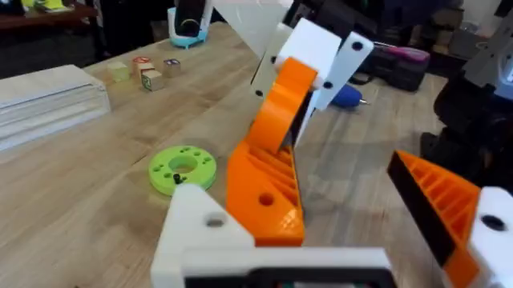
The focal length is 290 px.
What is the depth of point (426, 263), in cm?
33.5
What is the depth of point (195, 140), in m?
0.47
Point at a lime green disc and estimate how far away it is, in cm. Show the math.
Pixel: (182, 164)
Edges: (149, 175), (215, 163)
Apparent size = sqrt((215 - 149)**2 + (175 - 163)**2) = 67 px
Actual size ~ 8.7 cm
Depth = focal length * actual size / apparent size = 290 * 8.7 / 67 = 37.7 cm
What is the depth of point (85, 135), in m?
0.45
